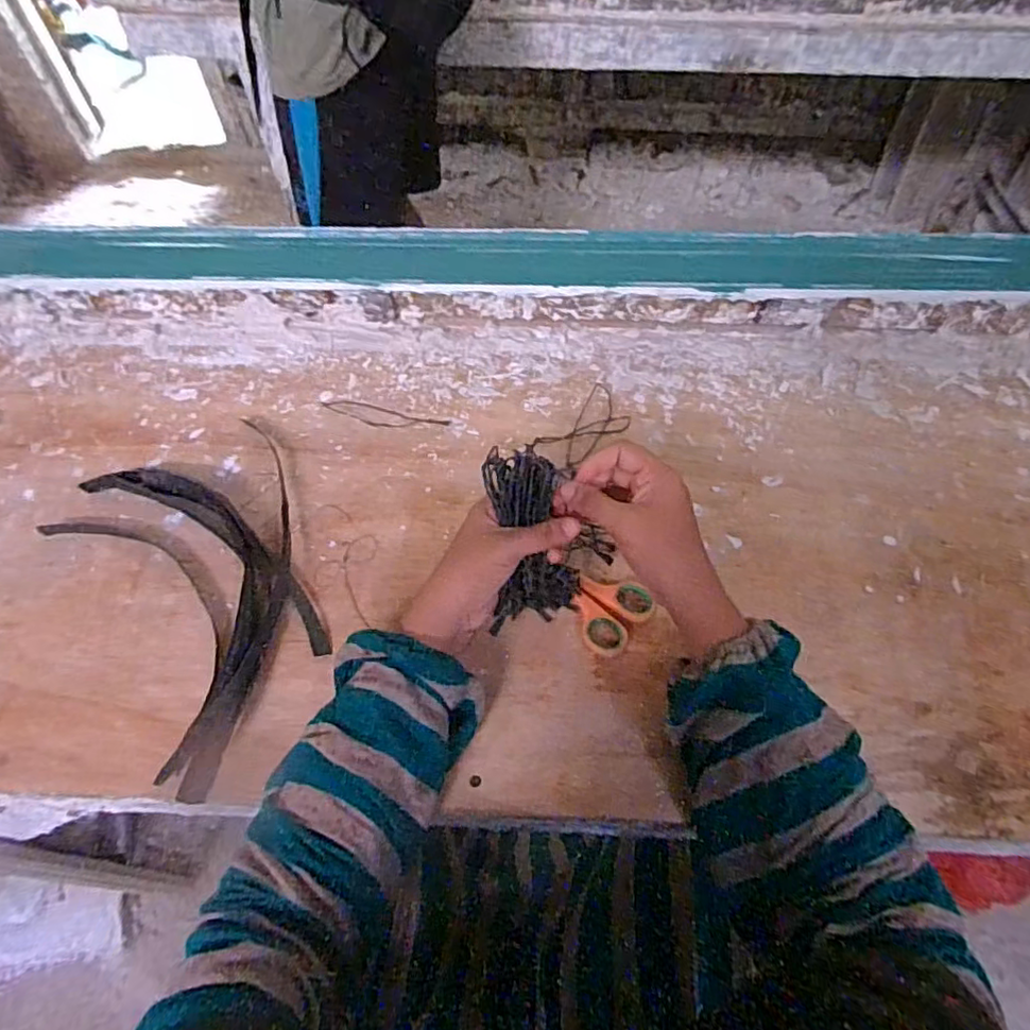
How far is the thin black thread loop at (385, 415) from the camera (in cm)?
60.9
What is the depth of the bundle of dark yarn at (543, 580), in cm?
45.2
